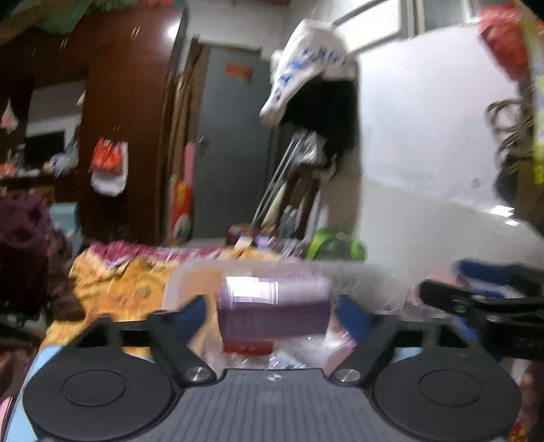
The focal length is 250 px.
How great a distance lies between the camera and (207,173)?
240.8 centimetres

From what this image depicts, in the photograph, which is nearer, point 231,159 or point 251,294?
point 251,294

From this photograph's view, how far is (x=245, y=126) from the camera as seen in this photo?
2348mm

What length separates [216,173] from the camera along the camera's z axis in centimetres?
243.7

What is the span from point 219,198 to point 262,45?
1.789m

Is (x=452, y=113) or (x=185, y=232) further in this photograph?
(x=185, y=232)

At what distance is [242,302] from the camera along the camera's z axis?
12.6cm

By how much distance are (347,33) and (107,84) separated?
191.1 centimetres

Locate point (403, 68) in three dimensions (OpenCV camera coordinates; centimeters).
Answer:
(55.2, -72.9, 77.7)

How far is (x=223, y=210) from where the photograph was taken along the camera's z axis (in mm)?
2571

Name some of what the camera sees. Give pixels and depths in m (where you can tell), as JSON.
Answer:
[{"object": "clear plastic container", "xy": [190, 282]}, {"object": "orange patterned cloth", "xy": [129, 282], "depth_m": 0.827}, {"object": "purple box", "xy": [274, 307], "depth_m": 0.127}]

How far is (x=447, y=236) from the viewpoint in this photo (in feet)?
2.199

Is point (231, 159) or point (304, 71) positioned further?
point (231, 159)

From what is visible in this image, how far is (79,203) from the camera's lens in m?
1.784

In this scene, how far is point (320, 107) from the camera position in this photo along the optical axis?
1.037 meters

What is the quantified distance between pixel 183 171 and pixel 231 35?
162.8 centimetres

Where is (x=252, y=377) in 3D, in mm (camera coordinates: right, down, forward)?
(-5, 37, 62)

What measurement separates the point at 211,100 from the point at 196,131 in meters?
0.351
